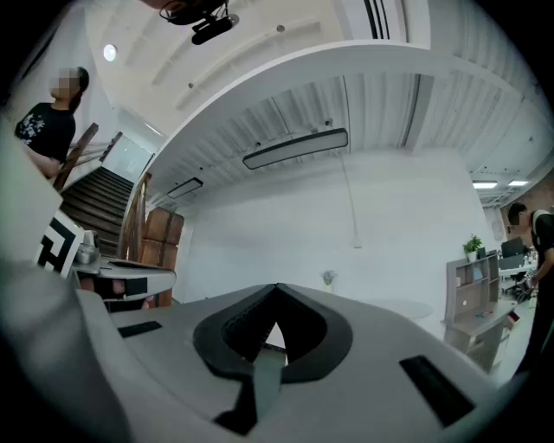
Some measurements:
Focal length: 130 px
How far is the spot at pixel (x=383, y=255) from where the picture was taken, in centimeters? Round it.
112 cm
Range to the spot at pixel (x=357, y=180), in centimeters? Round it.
152 cm
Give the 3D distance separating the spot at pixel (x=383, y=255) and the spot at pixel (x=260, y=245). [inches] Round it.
59 in
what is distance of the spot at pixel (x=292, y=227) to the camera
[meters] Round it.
1.68 m
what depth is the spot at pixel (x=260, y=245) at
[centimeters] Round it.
178 cm
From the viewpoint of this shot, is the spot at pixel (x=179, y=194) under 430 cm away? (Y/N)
Y
